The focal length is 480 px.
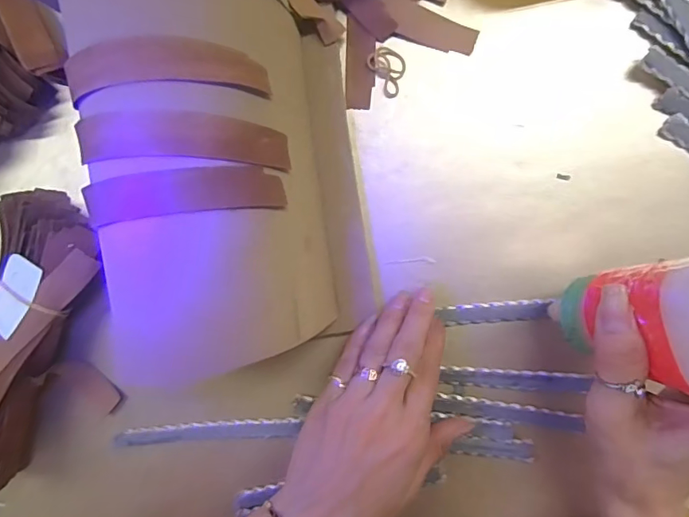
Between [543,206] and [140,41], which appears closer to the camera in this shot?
[140,41]

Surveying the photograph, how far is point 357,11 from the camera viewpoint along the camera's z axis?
0.992ft

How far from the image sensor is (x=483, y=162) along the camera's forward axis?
1.005ft

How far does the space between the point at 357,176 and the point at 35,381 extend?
0.244m

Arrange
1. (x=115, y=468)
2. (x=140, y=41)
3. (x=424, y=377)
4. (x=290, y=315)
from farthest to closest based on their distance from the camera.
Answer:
(x=115, y=468), (x=424, y=377), (x=290, y=315), (x=140, y=41)

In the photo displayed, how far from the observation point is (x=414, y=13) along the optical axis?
304 millimetres

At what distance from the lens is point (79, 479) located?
13.69 inches

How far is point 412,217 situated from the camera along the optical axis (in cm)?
31.0

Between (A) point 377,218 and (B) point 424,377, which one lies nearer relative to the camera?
(B) point 424,377

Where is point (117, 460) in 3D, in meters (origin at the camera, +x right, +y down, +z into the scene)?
(-0.157, 0.139, 0.336)

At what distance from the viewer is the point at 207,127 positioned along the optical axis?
0.219m

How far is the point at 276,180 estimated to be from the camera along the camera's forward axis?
9.77 inches

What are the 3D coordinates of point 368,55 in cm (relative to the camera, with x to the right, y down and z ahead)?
(1.5, -13.0, 30.9)

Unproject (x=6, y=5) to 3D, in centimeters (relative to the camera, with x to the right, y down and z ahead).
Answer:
(-21.3, -16.0, 30.5)

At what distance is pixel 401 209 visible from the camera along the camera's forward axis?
1.014ft

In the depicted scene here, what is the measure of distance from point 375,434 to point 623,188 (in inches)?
8.31

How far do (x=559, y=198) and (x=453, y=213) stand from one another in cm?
6.6

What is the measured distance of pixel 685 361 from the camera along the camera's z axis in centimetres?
19.3

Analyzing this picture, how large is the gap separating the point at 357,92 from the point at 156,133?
0.479 feet

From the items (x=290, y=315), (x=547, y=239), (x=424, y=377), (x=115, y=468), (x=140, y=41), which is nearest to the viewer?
(x=140, y=41)

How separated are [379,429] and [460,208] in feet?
0.475

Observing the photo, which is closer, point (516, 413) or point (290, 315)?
point (290, 315)

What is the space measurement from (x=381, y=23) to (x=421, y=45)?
2.9 cm
